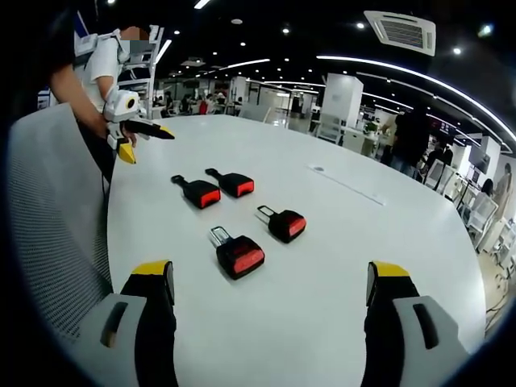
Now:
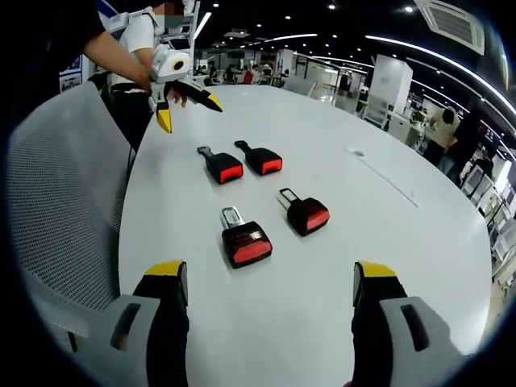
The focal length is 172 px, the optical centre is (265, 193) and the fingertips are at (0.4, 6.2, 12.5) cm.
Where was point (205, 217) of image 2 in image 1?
[194, 240]
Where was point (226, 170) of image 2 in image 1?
[206, 195]
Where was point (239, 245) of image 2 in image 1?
[236, 256]
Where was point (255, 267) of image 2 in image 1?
[253, 276]
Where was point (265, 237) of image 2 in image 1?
[257, 246]
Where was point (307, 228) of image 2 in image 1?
[290, 235]
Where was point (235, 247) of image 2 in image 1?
[233, 258]
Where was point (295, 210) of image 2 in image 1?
[275, 223]
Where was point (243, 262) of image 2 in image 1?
[242, 271]
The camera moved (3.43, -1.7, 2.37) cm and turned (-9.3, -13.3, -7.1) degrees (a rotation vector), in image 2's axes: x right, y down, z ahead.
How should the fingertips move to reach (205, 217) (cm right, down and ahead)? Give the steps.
Same point in image 1: (194, 240)
Lens distortion: too large to triangulate
Depth ≈ 24.7 cm
Right of the camera ≈ -8.9 cm
Down from the camera ≈ 3.6 cm
Offset = (right, down, depth) − fingertips = (-8.9, 3.6, 24.7) − (0.4, 6.2, 12.5) = (-9.3, -2.6, 12.2) cm
Would the fingertips close on that exact spot? no
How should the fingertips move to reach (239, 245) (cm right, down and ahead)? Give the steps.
Same point in image 1: (236, 256)
Lens distortion: small
Corrected for the turn = (236, 256) rotated by (9.3, 13.3, 7.1) degrees = (271, 224)
Disparity in x = 271 − 239 = 32 px
Pixels from centre = 271 − 265 = 6 px
Depth = (focal length × move right − pixels from centre × move ahead) / disparity = (172 × 3.43 − 6 × 2.37) / 32 = (589.96 − 14.22) / 32 = 575.74 / 32 = 18.0 cm
Right of the camera ≈ -2.9 cm
Down from the camera ≈ 5.7 cm
Offset = (right, down, depth) − fingertips = (-2.9, 5.7, 18.0) − (0.4, 6.2, 12.5) = (-3.3, -0.5, 5.5) cm
Would the fingertips close on that exact spot? no
